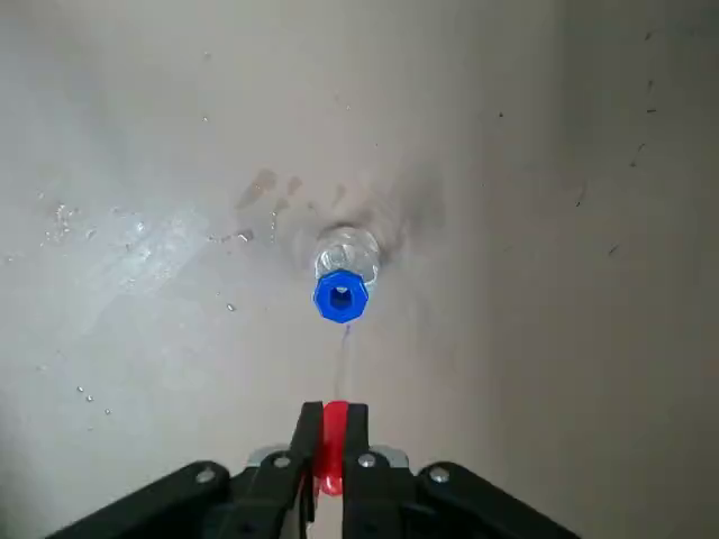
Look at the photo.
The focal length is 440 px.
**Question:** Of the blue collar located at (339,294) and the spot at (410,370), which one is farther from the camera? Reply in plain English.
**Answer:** That's the spot at (410,370).

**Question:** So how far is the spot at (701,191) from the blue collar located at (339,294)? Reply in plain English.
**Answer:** 0.322 meters

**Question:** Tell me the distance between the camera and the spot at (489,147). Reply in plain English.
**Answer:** I'd estimate 0.358 meters.

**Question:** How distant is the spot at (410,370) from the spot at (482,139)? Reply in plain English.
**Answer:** About 0.220 meters apart.

